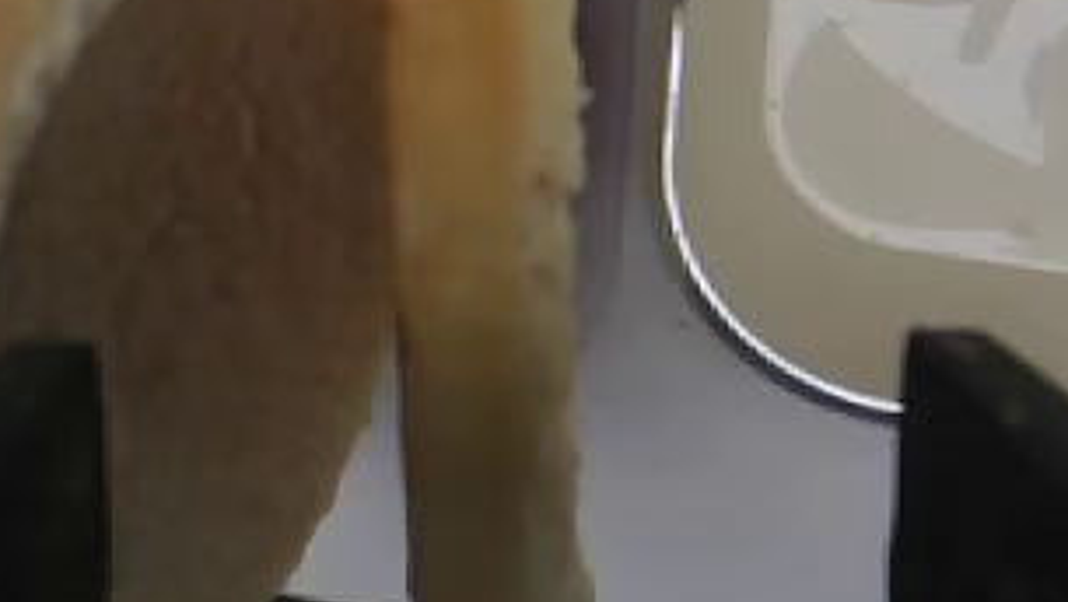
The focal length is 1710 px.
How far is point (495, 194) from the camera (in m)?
0.132
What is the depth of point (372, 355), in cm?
20.8
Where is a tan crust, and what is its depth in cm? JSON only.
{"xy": [488, 92], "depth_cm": 13.5}
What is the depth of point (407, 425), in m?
0.136
